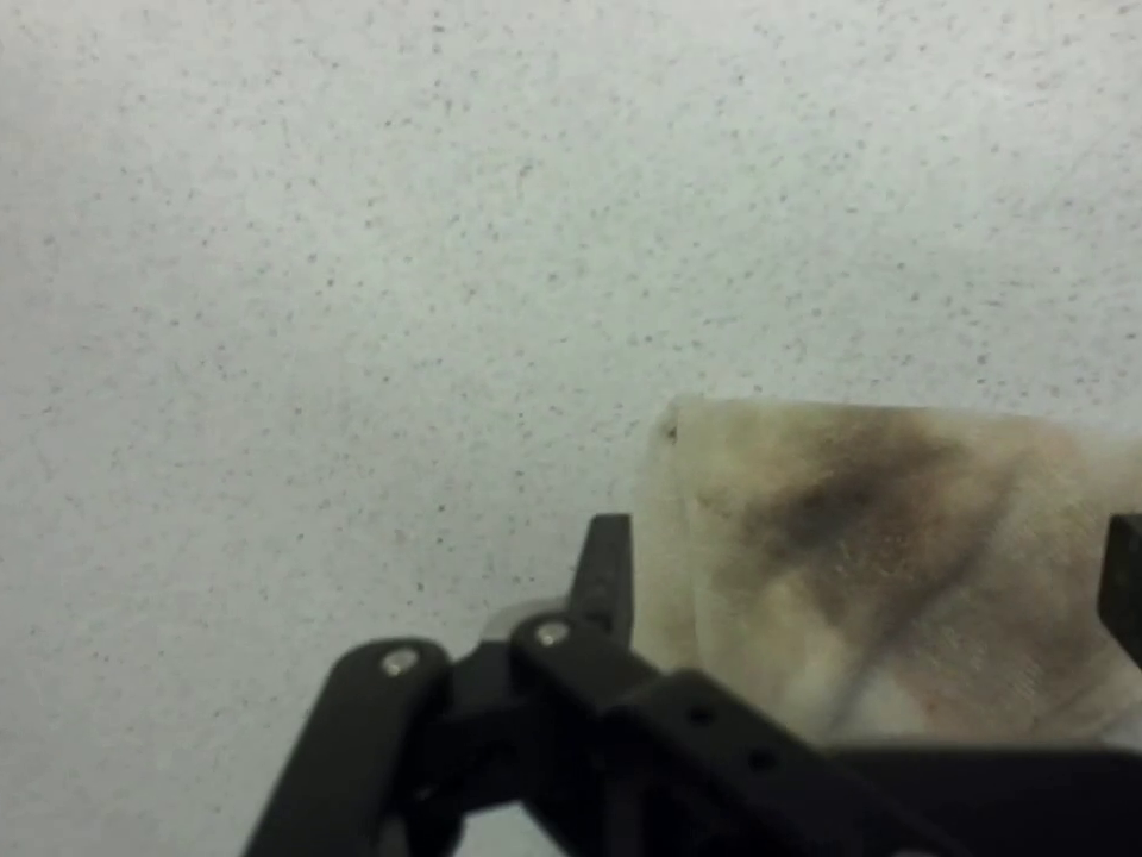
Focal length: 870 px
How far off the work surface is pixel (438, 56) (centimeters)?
Approximately 0.0 cm

